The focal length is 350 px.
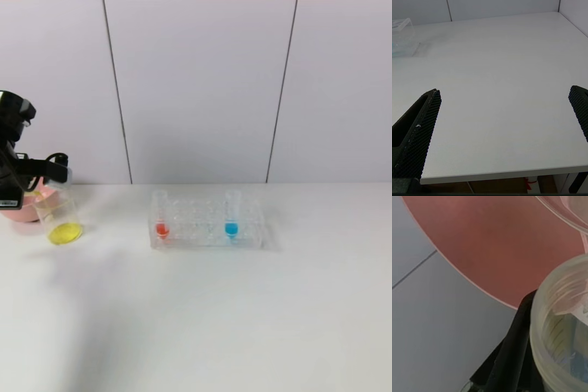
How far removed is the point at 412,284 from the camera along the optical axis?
17.10 inches

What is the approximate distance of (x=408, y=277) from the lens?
42.0 centimetres

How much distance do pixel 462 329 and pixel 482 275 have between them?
327mm

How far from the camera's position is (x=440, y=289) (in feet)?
1.591

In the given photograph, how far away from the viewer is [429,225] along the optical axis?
27.1cm

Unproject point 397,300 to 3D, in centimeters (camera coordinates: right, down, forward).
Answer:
(-10.1, 0.9, 42.8)

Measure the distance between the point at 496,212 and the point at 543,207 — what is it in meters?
0.036

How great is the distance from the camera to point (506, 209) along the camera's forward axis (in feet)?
0.907

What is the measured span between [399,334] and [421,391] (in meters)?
0.160

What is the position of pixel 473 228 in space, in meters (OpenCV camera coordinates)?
(-0.011, -0.049, 0.279)

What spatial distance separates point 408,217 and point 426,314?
0.503 ft

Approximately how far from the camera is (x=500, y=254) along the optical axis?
276 millimetres

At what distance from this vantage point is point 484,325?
65.5 centimetres

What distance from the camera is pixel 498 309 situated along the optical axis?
0.671m

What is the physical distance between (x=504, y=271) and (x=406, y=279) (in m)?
0.181

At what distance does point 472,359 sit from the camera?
0.695 m

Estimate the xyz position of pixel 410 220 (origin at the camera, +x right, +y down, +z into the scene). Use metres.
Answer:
(-0.076, -0.073, 0.378)
